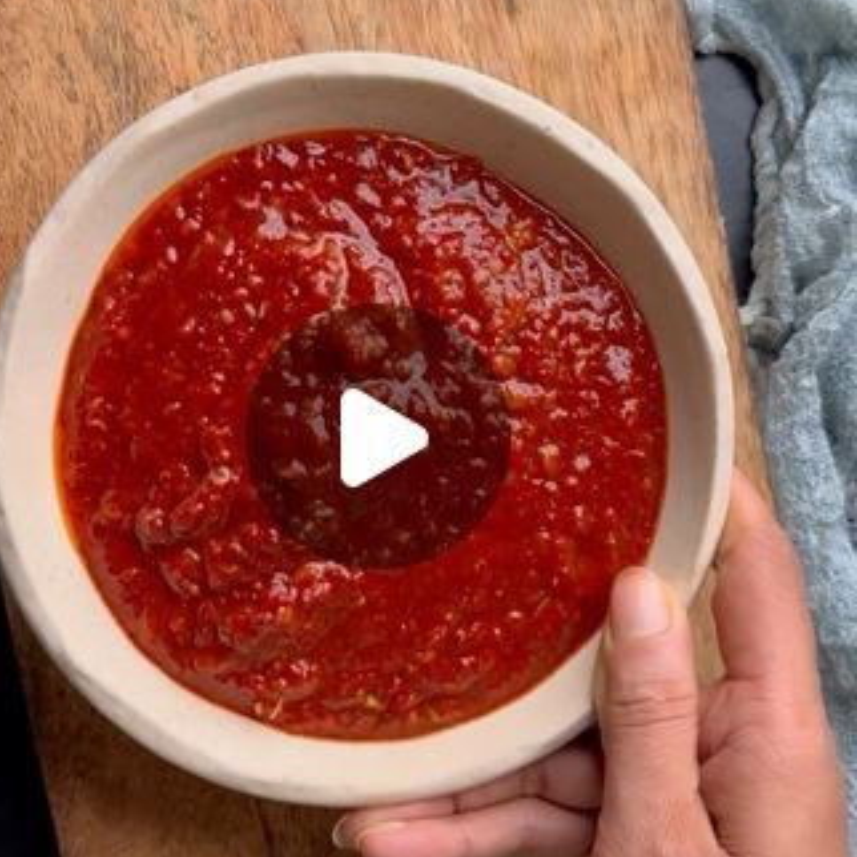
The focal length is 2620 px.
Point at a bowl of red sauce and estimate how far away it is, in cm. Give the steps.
Position in the image: (248, 427)
Opposite edges: (121, 725), (584, 129)
Size in pixels = √((584 - 121)² + (725 - 129)²) = 755 px
Actual size ≈ 16.1 cm
Depth = focal length · actual size / size in pixels = 2620 · 16.1 / 755 = 55.9 cm
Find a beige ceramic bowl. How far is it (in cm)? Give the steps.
Position in the image: (73, 283)
Opposite edges: (89, 698), (562, 118)
Size in pixels = √((562 - 89)² + (698 - 118)²) = 748 px
Actual size ≈ 15.8 cm
Depth = focal length · actual size / size in pixels = 2620 · 15.8 / 748 = 55.3 cm
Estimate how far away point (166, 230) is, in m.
0.559
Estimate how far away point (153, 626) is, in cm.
56.1
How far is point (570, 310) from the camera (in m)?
0.567
